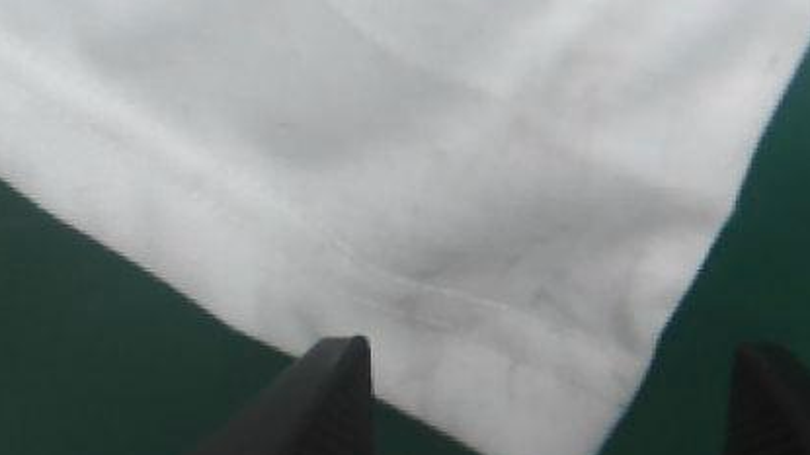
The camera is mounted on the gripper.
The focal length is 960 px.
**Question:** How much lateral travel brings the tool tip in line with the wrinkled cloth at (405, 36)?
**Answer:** Left by 0.8 inches.

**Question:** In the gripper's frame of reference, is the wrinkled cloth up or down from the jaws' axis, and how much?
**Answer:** Up by 1.6 inches.

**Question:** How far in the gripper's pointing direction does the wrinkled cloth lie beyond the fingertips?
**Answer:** Around 1.4 inches.

